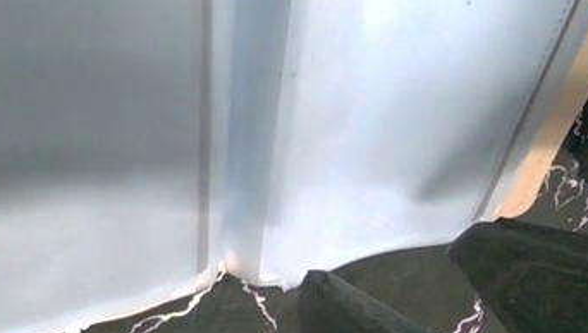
Q1. How far from the camera would you say the point at x=200, y=6 is? Roughly is fine.
A1. 5 inches.

Q2. Now find how far the point at x=564, y=126 is from the point at x=361, y=251. Roughly is fine.
A2. 2 inches.

Q3. Please tell me the depth of the point at x=404, y=179 as seen from the camera.
Options: 3 inches | 7 inches | 14 inches | 2 inches
A3. 7 inches

Q4. From the camera, how far is the point at x=47, y=242?
Options: 6 inches | 8 inches | 4 inches | 3 inches
A4. 6 inches

